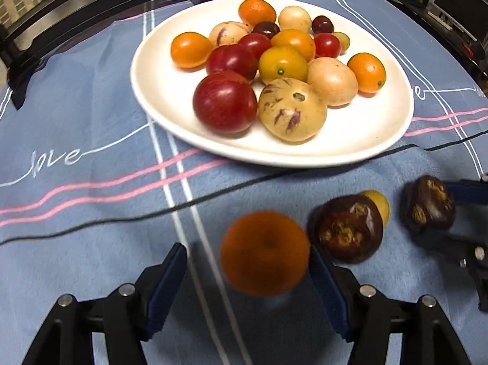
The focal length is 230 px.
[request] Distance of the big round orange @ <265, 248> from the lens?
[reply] It's 9.8 centimetres away.
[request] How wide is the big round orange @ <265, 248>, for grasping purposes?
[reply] Approximately 4.3 centimetres.
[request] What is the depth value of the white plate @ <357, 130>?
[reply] Roughly 15.8 centimetres.
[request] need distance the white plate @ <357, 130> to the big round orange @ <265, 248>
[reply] I get 12.2 centimetres.
